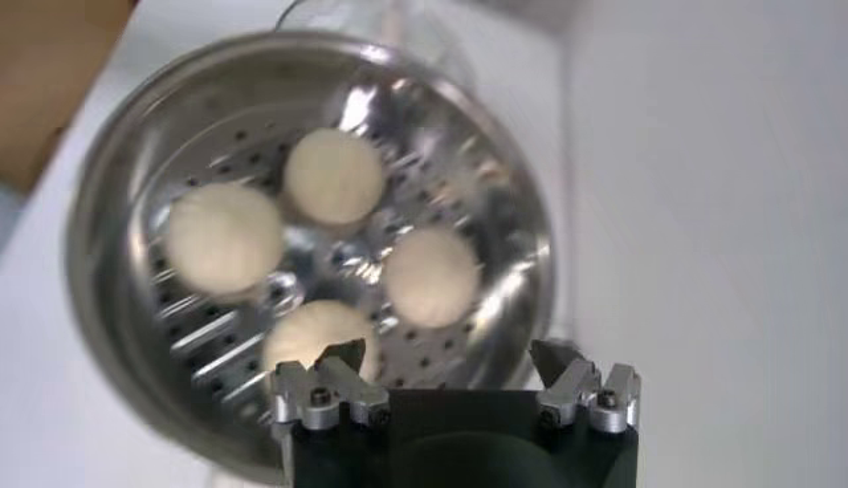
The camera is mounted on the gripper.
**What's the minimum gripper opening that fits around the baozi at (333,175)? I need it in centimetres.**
7.3 centimetres

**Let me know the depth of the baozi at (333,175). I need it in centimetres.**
31.4 centimetres

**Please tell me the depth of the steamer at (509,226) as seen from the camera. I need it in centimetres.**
35.6 centimetres

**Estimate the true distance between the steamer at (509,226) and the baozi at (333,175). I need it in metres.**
0.146 metres

